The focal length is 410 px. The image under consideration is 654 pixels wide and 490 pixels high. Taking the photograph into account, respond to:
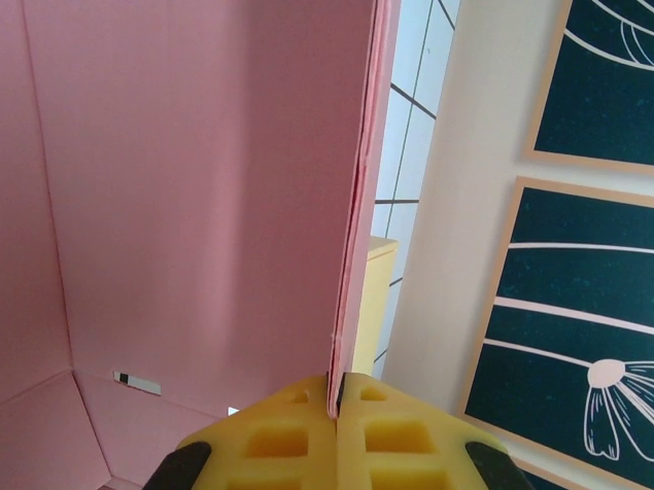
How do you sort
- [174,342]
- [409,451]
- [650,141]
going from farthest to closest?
[650,141] > [174,342] > [409,451]

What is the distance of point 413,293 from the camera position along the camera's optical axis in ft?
1.82

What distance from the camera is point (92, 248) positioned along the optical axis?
122 millimetres

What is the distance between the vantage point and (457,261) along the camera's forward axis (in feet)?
1.73

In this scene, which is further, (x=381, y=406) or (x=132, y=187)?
(x=132, y=187)

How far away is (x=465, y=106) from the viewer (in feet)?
1.65

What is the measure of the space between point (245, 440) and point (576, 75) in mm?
530

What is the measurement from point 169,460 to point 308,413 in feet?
0.08

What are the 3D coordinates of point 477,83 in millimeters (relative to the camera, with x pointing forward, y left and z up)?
(494, -183, 196)

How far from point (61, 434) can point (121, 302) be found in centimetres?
6.0

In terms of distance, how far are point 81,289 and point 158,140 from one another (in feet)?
0.19

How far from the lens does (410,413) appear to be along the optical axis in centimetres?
7.1

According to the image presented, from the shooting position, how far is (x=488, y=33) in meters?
0.48

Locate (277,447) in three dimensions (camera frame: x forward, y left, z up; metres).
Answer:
(0.070, 0.009, -0.035)

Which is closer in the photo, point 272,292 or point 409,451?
point 409,451

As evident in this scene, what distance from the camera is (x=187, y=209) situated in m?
0.11

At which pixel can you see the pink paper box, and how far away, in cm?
(203, 203), 10.5 cm

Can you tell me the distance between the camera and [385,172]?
1.237ft
